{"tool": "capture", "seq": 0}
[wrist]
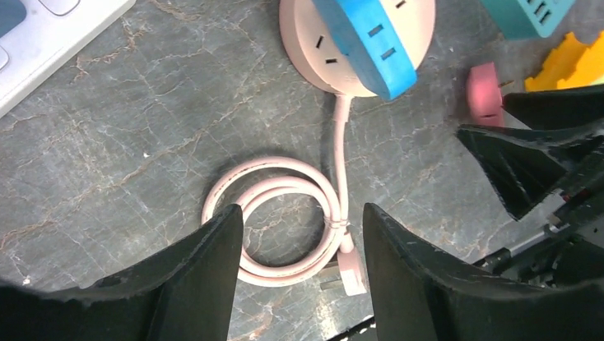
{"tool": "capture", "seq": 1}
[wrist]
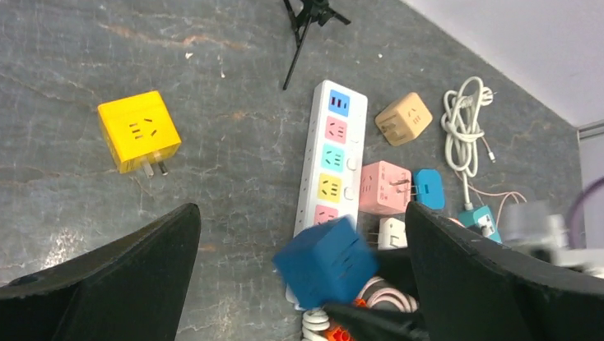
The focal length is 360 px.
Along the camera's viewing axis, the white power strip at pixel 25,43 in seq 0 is 16.2 centimetres out.
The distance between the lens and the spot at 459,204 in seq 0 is 33.3 centimetres.
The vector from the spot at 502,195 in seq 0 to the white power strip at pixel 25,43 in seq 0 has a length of 29.4 centimetres.
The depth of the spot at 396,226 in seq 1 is 50.6 centimetres.
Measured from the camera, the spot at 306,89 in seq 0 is 24.8 centimetres away.
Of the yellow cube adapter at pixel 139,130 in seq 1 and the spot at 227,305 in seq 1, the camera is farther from the spot at 227,305 in seq 1.
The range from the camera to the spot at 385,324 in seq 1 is 26.2 centimetres.
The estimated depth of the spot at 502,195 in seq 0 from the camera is 25.2 centimetres.
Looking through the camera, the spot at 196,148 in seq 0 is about 23.3 centimetres away.
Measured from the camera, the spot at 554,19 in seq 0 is 27.1 centimetres away.
